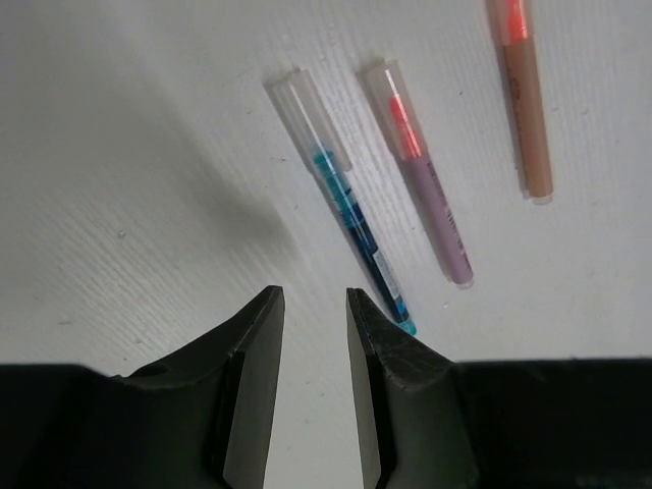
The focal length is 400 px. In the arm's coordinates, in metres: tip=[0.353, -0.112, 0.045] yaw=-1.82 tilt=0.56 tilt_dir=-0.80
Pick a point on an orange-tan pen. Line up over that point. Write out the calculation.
Orange-tan pen: at (514, 19)
Spot straight below the gripper: (292, 258)
Offset right in the image ≈ 0.092 m
Offset up in the image ≈ 0.096 m
Image right, in the arm's axes = (cos(yaw), sin(yaw)) = (cos(-1.82), sin(-1.82)) = (-0.247, -0.969)
Image up, in the arm's axes = (-sin(yaw), cos(yaw)) = (0.969, -0.247)
Move = offset right × image right + offset up × image up = 0.092 × (-0.247, -0.969) + 0.096 × (0.969, -0.247) = (0.070, -0.113) m
Target = tip + move = (0.353, -0.112) + (0.070, -0.113) = (0.423, -0.225) m
Distance to move = √(0.070² + (-0.113)²) = 0.133 m
Already lined up (within 0.02 m)? 0.133 ≥ 0.02, so no
